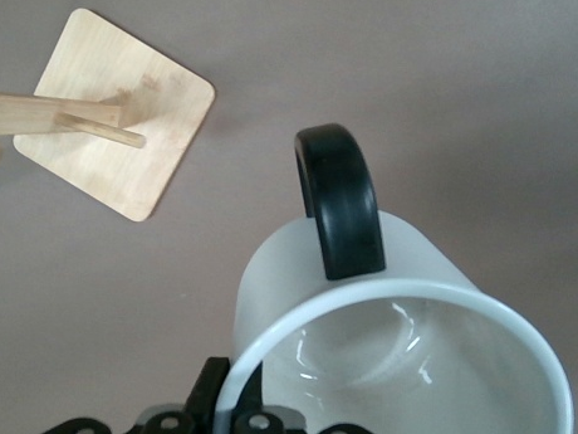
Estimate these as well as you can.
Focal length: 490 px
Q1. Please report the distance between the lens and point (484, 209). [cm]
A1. About 49.3 centimeters

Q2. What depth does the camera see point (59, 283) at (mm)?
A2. About 522 millimeters

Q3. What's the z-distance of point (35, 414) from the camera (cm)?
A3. About 55.3 centimeters

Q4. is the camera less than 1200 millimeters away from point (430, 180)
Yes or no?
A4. Yes

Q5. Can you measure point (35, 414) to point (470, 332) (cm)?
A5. About 55.6 centimeters

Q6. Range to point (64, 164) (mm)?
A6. About 488 millimeters

